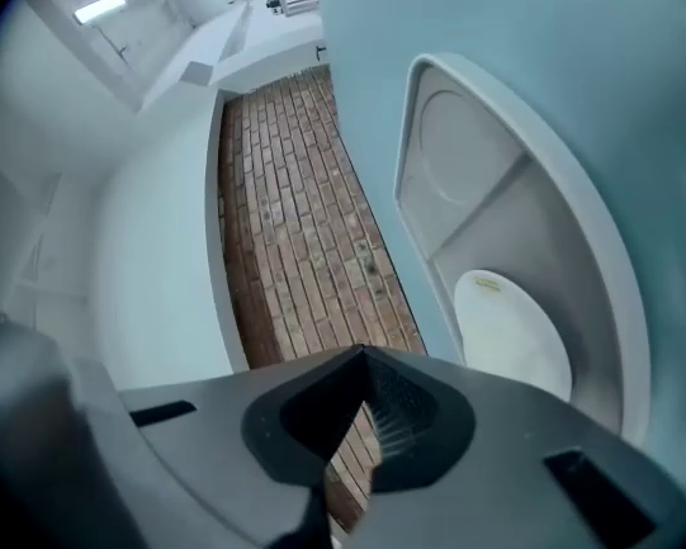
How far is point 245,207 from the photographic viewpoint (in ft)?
2.83

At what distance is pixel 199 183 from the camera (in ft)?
2.52

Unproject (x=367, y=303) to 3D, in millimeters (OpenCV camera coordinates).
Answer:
(90, 111, 718)

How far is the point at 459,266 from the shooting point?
0.19 m

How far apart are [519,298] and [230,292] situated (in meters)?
0.96

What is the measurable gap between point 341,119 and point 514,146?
2.509ft

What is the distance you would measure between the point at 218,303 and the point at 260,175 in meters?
0.64

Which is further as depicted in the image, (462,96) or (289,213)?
(289,213)

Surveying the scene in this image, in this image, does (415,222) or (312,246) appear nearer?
(415,222)

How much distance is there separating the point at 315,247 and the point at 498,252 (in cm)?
70.6

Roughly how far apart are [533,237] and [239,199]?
1081 mm

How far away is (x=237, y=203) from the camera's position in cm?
87.4

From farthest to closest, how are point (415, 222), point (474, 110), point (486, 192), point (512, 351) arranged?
point (415, 222) → point (512, 351) → point (486, 192) → point (474, 110)

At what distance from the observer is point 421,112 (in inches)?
5.04

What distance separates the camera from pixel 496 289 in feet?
0.45

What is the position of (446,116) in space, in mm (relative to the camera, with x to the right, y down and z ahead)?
(76, -119, 103)

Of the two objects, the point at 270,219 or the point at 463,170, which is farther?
the point at 270,219

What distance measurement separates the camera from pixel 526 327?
0.11 meters

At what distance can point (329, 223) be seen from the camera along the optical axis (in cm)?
78.1

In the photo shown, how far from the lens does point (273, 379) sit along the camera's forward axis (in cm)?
7.4

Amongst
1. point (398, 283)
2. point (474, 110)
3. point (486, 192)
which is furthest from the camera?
point (398, 283)

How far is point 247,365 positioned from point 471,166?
2.929 feet

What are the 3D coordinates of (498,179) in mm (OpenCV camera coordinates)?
(98, -59, 89)
